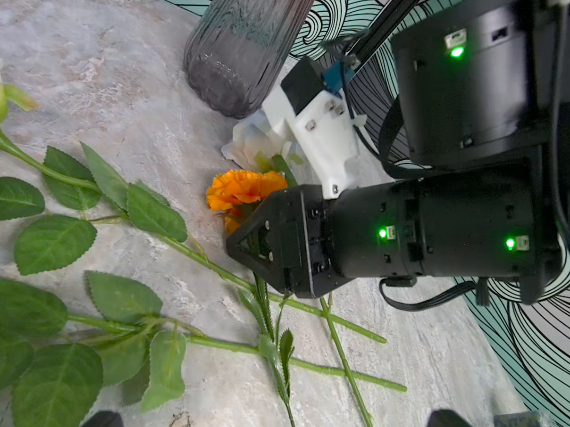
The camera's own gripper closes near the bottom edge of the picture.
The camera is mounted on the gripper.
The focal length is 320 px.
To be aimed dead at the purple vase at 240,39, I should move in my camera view up.
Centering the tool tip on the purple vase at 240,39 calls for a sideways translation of 34 millimetres left.
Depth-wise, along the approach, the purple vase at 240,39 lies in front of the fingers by 312 millimetres.
